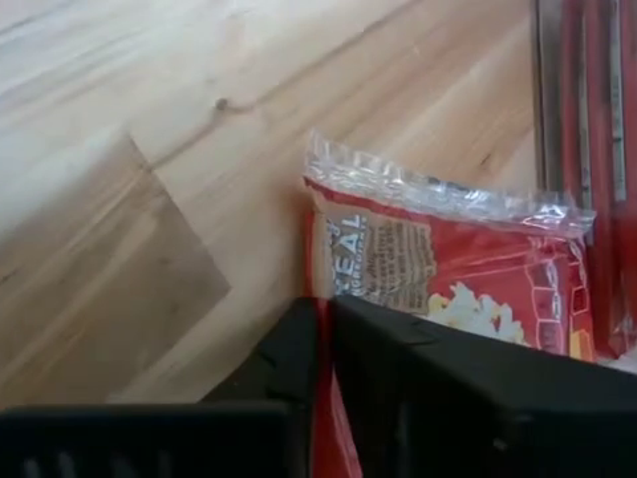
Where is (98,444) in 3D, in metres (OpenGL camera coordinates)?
(-0.019, -0.018, -0.035)

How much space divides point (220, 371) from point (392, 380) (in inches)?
1.66

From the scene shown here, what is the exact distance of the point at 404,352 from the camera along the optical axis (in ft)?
0.22

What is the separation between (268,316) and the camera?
0.10 m

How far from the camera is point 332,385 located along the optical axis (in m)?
0.10

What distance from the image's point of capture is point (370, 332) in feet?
0.26

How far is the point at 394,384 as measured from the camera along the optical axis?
6.6cm

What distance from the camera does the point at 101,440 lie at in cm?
3.5

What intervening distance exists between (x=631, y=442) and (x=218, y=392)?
0.05 m

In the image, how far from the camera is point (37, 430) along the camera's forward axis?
0.112 feet

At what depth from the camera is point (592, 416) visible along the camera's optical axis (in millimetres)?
37

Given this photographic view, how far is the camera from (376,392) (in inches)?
2.80

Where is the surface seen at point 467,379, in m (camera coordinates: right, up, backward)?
(0.018, -0.017, -0.052)

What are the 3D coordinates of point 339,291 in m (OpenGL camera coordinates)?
(0.005, -0.013, -0.108)

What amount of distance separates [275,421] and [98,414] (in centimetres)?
1.5

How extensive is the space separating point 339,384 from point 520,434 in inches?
2.39
